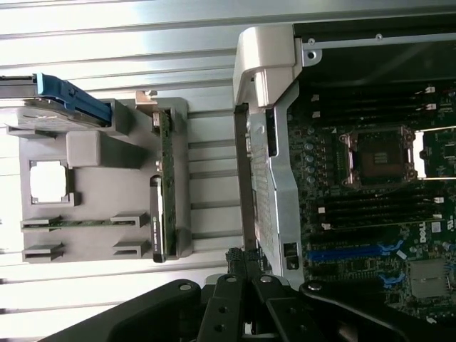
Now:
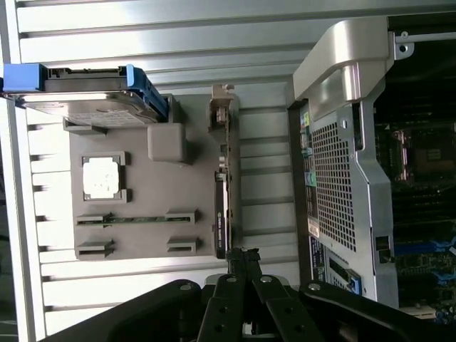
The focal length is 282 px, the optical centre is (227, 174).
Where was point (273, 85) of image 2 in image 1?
[222, 89]
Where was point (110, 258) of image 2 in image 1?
[59, 261]
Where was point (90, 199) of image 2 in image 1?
[37, 202]
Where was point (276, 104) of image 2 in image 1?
[226, 108]
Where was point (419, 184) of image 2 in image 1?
[366, 188]
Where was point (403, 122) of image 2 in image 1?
[350, 126]
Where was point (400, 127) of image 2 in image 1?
[347, 131]
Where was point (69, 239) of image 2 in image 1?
[20, 242]
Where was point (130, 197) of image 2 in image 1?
[78, 200]
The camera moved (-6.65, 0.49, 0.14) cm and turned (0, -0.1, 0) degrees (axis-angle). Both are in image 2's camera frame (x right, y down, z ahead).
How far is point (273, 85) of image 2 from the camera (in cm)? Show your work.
Match in image 1: (222, 89)
Lens distortion: small
Without the rotation = (222, 89) rotated by (0, 0.1, 0) degrees = (222, 89)
Parallax in x = 222 - 273 = -51 px
Pixels from centre = 222 - 227 = -5 px
Depth = (focal length * move right - pixels from centre * move ahead) / parallax = (282 * (-6.65) - (-5) * 0.14) / (-51) = (-1875.3 - (-0.7)) / (-51) = -1874.6 / (-51) = 36.8 cm
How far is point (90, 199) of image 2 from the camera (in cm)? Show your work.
Match in image 1: (37, 202)
Lens distortion: small
Without the rotation = (37, 202) rotated by (0, 0.1, 0) degrees = (38, 202)
Parallax in x = 38 - 90 = -52 px
Pixels from centre = 38 - 227 = -189 px
Depth = (focal length * move right - pixels from centre * move ahead) / parallax = (282 * (-6.65) - (-189) * 0.14) / (-52) = (-1875.3 - (-26.46)) / (-52) = -1848.84 / (-52) = 35.6 cm
